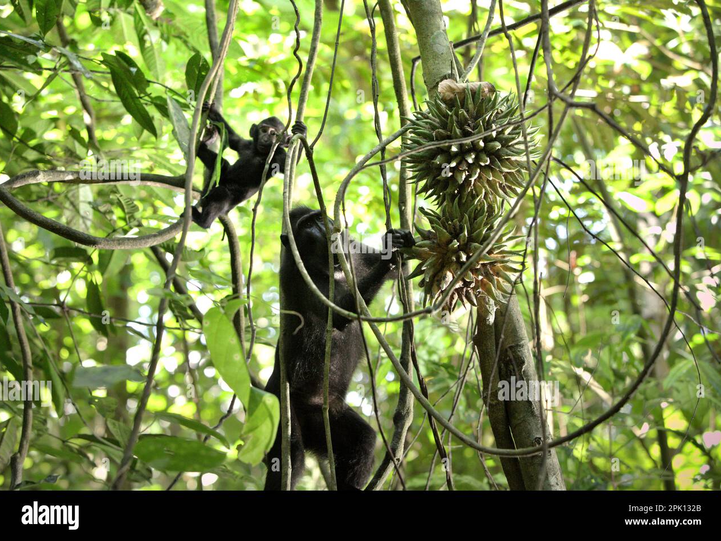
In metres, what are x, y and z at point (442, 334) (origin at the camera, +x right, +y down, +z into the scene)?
(0.77, 0.60, 5.69)

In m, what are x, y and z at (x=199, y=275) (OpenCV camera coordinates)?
(-0.46, 0.01, 1.73)

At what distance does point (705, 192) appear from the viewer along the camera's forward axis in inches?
205

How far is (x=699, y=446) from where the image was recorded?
352 centimetres

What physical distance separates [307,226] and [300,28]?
116 inches

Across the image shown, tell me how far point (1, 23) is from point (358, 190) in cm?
308

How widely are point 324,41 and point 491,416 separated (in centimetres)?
437

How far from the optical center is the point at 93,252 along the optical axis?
12.0 ft

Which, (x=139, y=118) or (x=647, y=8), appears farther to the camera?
(x=647, y=8)

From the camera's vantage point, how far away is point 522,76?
17.6 feet

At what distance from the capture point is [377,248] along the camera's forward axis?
3.41 meters

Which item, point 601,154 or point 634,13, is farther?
point 601,154

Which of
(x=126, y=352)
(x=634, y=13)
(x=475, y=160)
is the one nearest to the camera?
(x=475, y=160)

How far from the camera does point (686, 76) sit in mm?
5074

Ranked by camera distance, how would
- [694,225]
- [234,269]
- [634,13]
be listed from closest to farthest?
1. [694,225]
2. [234,269]
3. [634,13]

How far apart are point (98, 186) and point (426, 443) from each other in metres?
3.88

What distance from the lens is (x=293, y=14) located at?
400cm

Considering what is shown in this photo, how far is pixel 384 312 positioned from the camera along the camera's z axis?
475 cm

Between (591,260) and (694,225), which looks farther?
(591,260)

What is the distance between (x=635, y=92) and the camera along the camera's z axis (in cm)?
560

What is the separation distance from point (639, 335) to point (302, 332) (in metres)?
3.29

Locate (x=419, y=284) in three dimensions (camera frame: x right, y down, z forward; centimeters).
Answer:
(19, 4, 192)

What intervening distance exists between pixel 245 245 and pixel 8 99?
4.03 m
